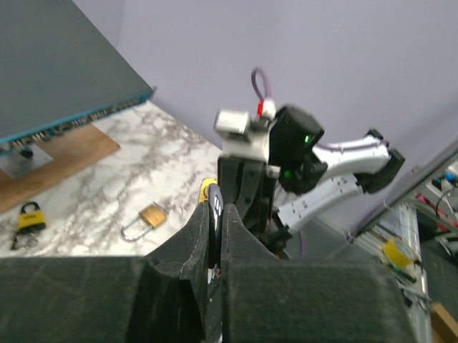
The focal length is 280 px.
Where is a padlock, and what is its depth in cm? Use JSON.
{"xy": [152, 214], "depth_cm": 70.7}
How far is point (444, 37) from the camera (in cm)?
60.7
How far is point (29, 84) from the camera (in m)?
0.459
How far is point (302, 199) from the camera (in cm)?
65.2
